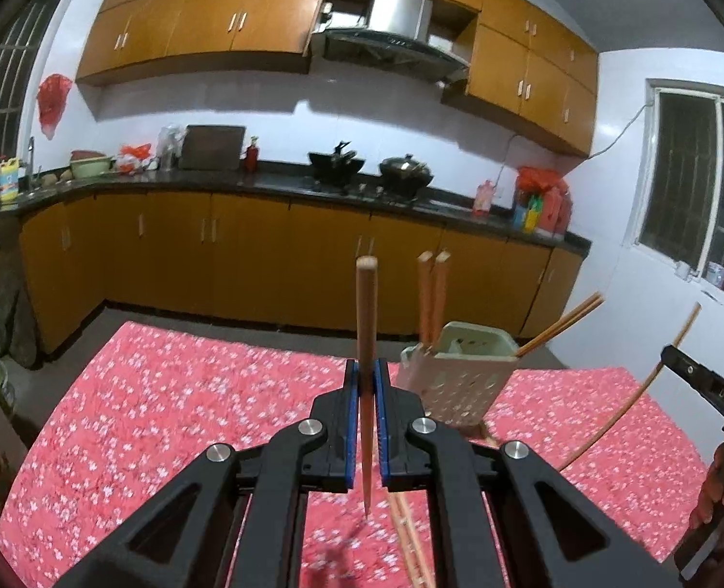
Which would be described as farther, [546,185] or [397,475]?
[546,185]

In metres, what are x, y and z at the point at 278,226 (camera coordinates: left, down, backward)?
(0.383, -0.312, -1.315)

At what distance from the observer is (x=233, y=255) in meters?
1.340

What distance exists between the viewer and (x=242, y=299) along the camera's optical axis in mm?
1451

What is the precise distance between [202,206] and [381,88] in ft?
4.286

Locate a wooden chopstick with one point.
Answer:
(366,318)

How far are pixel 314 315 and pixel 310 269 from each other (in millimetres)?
267

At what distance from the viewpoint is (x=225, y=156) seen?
5.138 feet

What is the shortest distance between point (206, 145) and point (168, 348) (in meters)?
1.647

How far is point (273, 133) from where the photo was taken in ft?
5.277

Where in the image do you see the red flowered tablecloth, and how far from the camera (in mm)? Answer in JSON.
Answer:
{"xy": [175, 395], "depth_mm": 319}

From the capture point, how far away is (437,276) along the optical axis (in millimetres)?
217

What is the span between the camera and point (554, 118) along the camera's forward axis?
1.410 m

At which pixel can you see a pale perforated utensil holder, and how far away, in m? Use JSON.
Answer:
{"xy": [457, 371], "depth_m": 0.299}

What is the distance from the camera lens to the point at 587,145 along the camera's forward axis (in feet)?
4.947

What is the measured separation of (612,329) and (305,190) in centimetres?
197.9

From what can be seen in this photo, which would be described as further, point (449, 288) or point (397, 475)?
point (449, 288)

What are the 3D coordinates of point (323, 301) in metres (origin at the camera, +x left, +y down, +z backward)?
(0.196, 0.041, -1.525)

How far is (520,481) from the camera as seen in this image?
0.053 metres

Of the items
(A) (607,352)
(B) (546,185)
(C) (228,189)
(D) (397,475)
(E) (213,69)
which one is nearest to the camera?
(D) (397,475)
